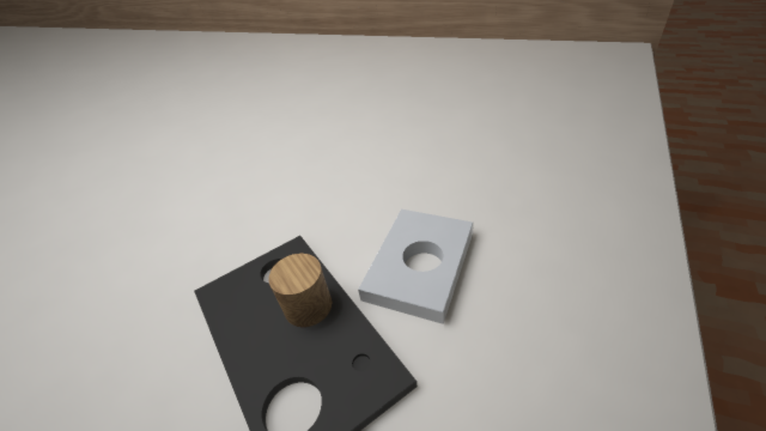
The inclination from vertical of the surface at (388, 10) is 0°.
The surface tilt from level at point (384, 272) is 0°.
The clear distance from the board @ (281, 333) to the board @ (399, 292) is 7 millimeters.
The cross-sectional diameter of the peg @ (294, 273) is 39 millimeters.
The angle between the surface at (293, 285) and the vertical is 90°.
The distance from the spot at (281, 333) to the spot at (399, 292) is 95 millimeters.
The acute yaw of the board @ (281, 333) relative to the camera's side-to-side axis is 55°.
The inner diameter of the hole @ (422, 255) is 35 millimeters.
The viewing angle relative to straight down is 48°.
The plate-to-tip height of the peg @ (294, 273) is 42 millimeters.
